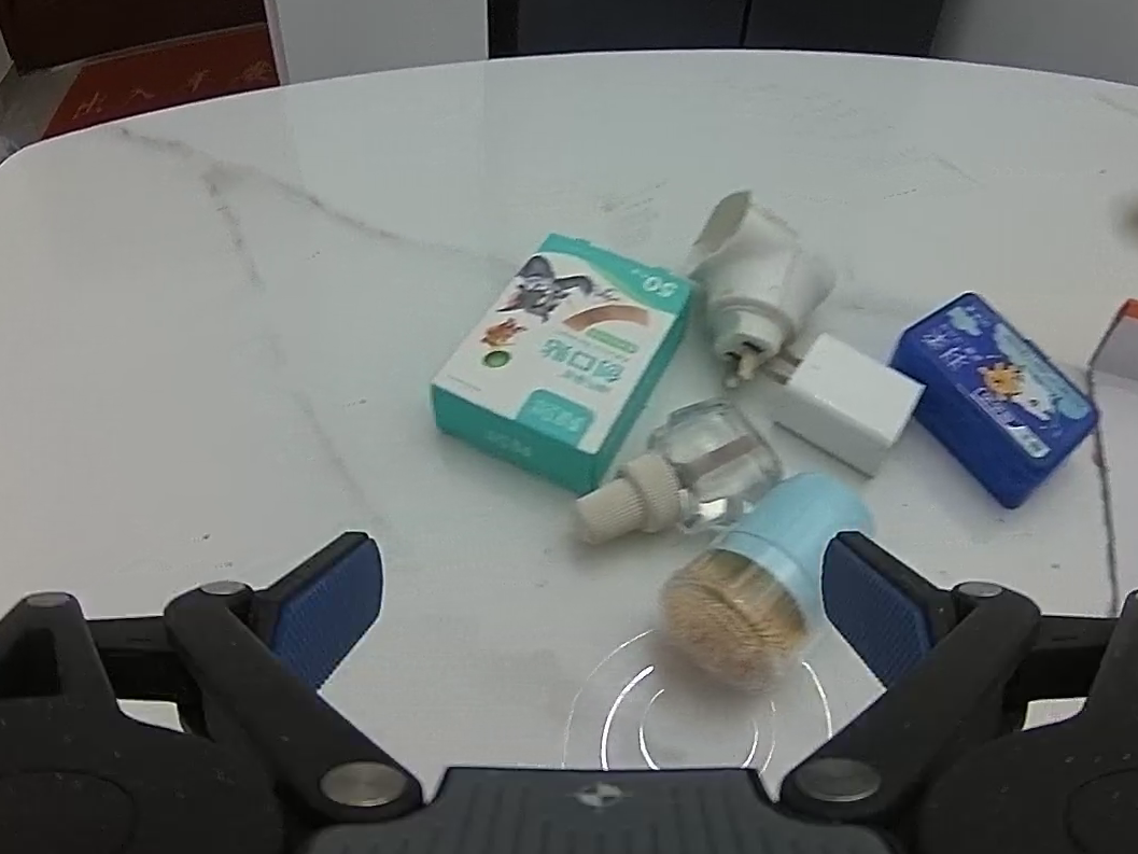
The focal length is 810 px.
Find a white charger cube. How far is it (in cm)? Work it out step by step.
Position in the image: (844, 404)
Opposite edges: (791, 371), (901, 435)
Span in the image = √((901 - 791)² + (435 - 371)²) = 127 px
Actual span ≈ 5.1 cm
Depth = focal length · actual span / span in the image = 810 · 5.1 / 127 = 32.5 cm
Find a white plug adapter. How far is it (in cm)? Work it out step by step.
Position in the image: (753, 289)
Opposite edges: (708, 334), (798, 237)
Span in the image = √((798 - 708)² + (334 - 237)²) = 132 px
Actual span ≈ 5.7 cm
Depth = focal length · actual span / span in the image = 810 · 5.7 / 132 = 35.0 cm
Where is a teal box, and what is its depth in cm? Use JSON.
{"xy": [566, 375], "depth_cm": 30.2}
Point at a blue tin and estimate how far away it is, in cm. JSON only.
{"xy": [995, 396], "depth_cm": 30.8}
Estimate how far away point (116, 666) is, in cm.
8.3
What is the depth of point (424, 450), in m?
0.314
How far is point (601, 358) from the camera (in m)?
0.309
